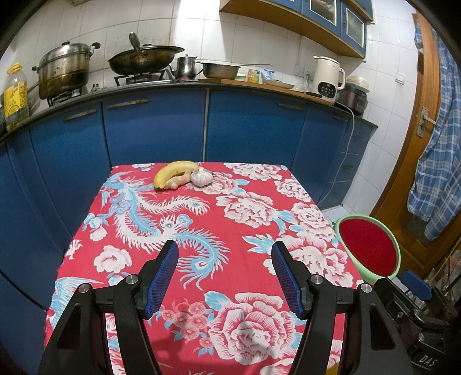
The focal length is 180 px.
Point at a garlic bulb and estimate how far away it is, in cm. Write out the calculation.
Position in the image: (200, 177)
Edge pixels: (192, 172), (210, 183)
Apparent size = sqrt((210 - 192)^2 + (183 - 172)^2) = 21 px
Physical size ≈ 5.2 cm
Distance = focal length * physical size / apparent size = 180 * 5.2 / 21 = 44.6 cm
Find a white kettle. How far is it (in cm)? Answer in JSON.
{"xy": [325, 81], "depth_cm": 74.3}
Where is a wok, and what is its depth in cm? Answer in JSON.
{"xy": [146, 59], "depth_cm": 49.1}
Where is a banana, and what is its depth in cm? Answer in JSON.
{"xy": [175, 168], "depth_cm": 45.2}
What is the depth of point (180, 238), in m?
0.305
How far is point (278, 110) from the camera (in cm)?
66.8
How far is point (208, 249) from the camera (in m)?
0.294
